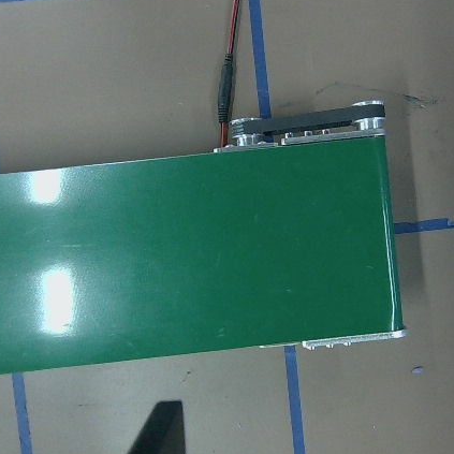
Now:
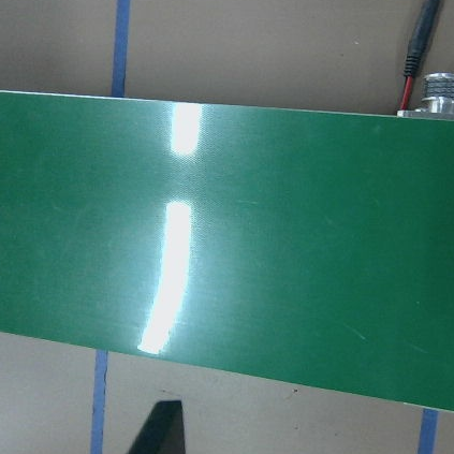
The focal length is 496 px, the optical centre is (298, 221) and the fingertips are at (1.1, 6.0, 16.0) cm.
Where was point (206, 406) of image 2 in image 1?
[119, 406]
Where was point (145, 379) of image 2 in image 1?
[62, 399]
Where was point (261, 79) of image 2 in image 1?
[112, 141]
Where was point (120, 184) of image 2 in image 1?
out of view
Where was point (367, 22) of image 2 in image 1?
[185, 88]
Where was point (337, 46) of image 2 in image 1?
[166, 108]
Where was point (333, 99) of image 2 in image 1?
[170, 146]
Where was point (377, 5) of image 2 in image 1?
[189, 75]
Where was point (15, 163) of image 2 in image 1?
out of view
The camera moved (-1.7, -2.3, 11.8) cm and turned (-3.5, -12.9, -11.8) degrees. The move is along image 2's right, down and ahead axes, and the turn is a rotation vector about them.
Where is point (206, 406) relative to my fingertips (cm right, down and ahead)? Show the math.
In image 1: (119, 406)
Lens distortion: small
Without the rotation = (119, 406) rotated by (3.5, 12.9, 11.8) degrees = (211, 336)
Disparity in y = 336 - 406 = -70 px
Pixels from centre = 336 - 221 = 115 px
Depth = (focal length · move down - pixels from centre · move ahead) / disparity = (496 · (-2.3) - 115 · 11.8) / (-70) = (-1140.8 - 1357) / (-70) = -2497.8 / (-70) = 35.7 cm
Right of the camera = (x - centre x) · depth / focal length = (206 - 298) · 35.7 / 496 = -6.6 cm
Down from the camera = (y - centre y) · depth / focal length = (406 - 221) · 35.7 / 496 = 13.3 cm
From the fingertips = (right, down, depth) - fingertips = (-6.6, 13.3, 35.7) - (1.1, 6.0, 16.0) = (-7.7, 7.3, 19.7) cm
If I closed now, would that point be between the fingertips? no
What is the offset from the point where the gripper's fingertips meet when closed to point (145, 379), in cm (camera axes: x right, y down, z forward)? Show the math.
In image 1: (62, 399)
Lens distortion: small
Without the rotation = (62, 399) rotated by (3.5, 12.9, 11.8) degrees = (165, 317)
Disparity in y = 317 - 379 = -62 px
Pixels from centre = 317 - 221 = 96 px
Depth = (focal length · move down - pixels from centre · move ahead) / disparity = (496 · (-2.3) - 96 · 11.8) / (-62) = (-1140.8 - 1132.8) / (-62) = -2273.6 / (-62) = 36.7 cm
Right of the camera = (x - centre x) · depth / focal length = (145 - 298) · 36.7 / 496 = -11.3 cm
Down from the camera = (y - centre y) · depth / focal length = (379 - 221) · 36.7 / 496 = 11.7 cm
From the fingertips = (right, down, depth) - fingertips = (-11.3, 11.7, 36.7) - (1.1, 6.0, 16.0) = (-12.4, 5.7, 20.7) cm
If I closed now, would that point be between the fingertips? no
